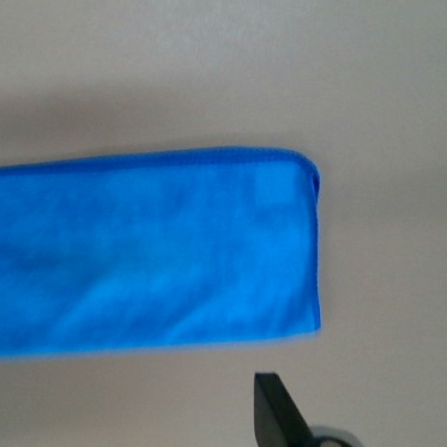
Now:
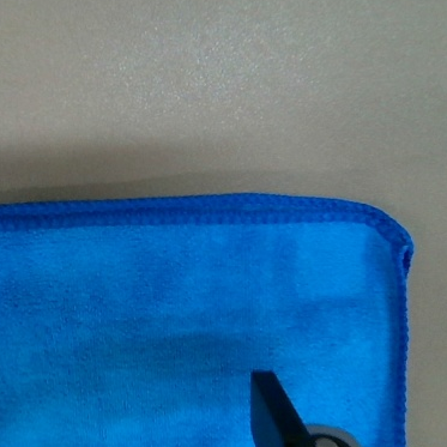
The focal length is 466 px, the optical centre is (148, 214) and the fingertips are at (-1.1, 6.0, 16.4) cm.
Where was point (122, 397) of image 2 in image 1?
[159, 263]
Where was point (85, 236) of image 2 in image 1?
[137, 173]
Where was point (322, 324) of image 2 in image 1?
[271, 219]
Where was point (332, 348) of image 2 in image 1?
[276, 232]
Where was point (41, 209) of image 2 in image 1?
[113, 159]
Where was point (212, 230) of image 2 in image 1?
[208, 167]
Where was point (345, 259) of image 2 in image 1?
[284, 183]
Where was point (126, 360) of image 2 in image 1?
[161, 242]
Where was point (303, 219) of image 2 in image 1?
[259, 160]
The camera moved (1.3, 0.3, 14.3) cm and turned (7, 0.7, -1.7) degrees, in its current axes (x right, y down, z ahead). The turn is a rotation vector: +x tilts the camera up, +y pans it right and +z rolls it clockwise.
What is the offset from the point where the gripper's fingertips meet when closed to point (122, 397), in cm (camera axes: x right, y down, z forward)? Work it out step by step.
In image 1: (159, 263)
Lens distortion: small
Without the rotation = (159, 263) rotated by (-7, -0.7, 1.7) degrees = (151, 322)
Disparity in y = 322 - 397 = -75 px
Pixels from centre = 322 - 214 = 108 px
Depth = (focal length * move down - pixels from centre * move ahead) / disparity = (466 * 0.3 - 108 * 14.3) / (-75) = (139.8 - 1544.4) / (-75) = -1404.6 / (-75) = 18.7 cm
Right of the camera = (x - centre x) * depth / focal length = (122 - 148) * 18.7 / 466 = -1.0 cm
Down from the camera = (y - centre y) * depth / focal length = (397 - 214) * 18.7 / 466 = 7.3 cm
Offset = (right, down, depth) - fingertips = (-1.0, 7.3, 18.7) - (-1.1, 6.0, 16.4) = (0.1, 1.3, 2.3) cm
Between the fingers? no
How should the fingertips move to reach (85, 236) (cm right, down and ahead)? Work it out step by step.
In image 1: (137, 173)
Lens distortion: small
Without the rotation = (137, 173) rotated by (-7, -0.7, 1.7) degrees = (132, 230)
Disparity in x = 132 - 85 = 47 px
Pixels from centre = 132 - 148 = -16 px
Depth = (focal length * move right - pixels from centre * move ahead) / disparity = (466 * 1.3 - (-16) * 14.3) / 47 = (605.8 - (-228.8)) / 47 = 834.6 / 47 = 17.8 cm
Right of the camera = (x - centre x) * depth / focal length = (85 - 148) * 17.8 / 466 = -2.4 cm
Down from the camera = (y - centre y) * depth / focal length = (236 - 214) * 17.8 / 466 = 0.8 cm
Offset = (right, down, depth) - fingertips = (-2.4, 0.8, 17.8) - (-1.1, 6.0, 16.4) = (-1.3, -5.2, 1.4) cm
Between the fingers? no
